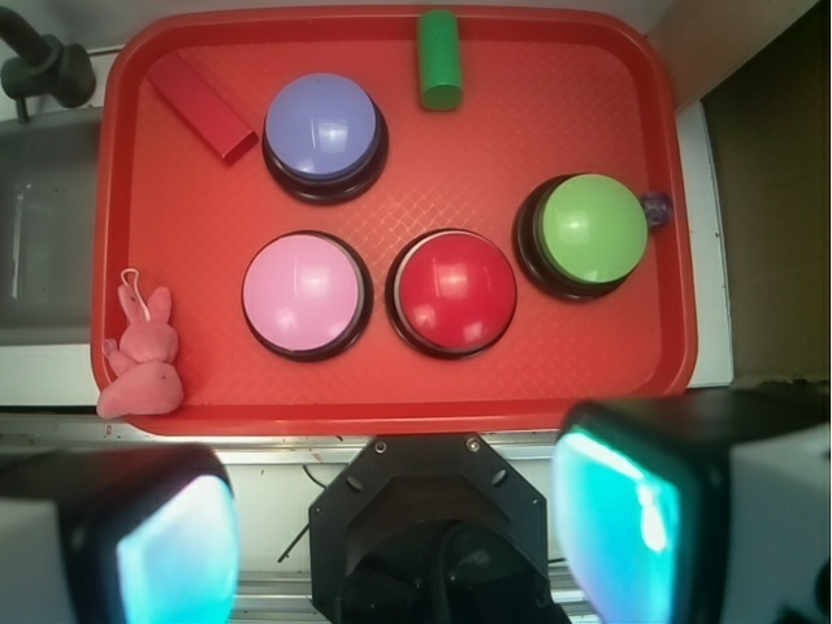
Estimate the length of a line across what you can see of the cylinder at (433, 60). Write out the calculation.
True size ~ 2.9 cm
Endpoints: (418, 62), (460, 59)
Size in the image = sqrt((460 - 418)**2 + (62 - 59)**2) = 42 px
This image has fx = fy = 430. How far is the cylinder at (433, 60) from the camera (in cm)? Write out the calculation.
Depth = focal length * true size / size in the image = 430 * 2.9 / 42 = 29.7 cm
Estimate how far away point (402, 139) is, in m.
0.31
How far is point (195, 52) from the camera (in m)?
0.31
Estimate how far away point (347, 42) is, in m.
0.31
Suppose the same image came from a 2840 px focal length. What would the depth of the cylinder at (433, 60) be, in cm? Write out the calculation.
Depth = focal length * true size / size in the image = 2840 * 2.9 / 42 = 196.1 cm
